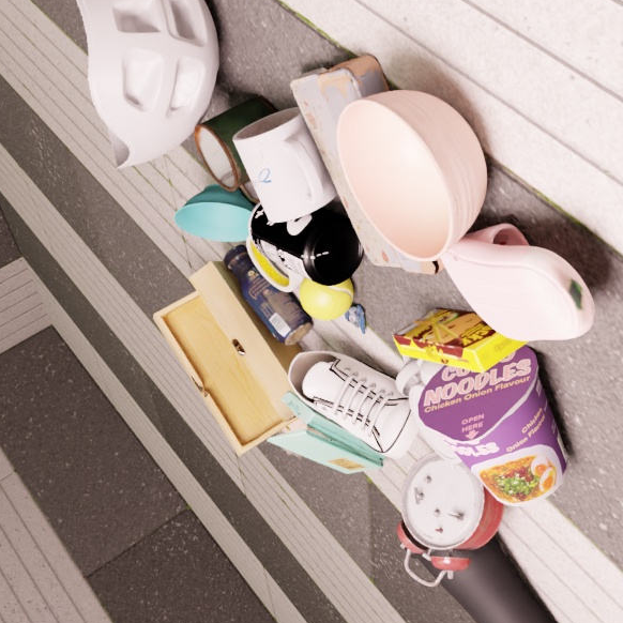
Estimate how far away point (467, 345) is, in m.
0.95
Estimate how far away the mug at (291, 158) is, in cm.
104.0
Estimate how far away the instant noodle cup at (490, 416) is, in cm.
93.0
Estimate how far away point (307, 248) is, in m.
1.08
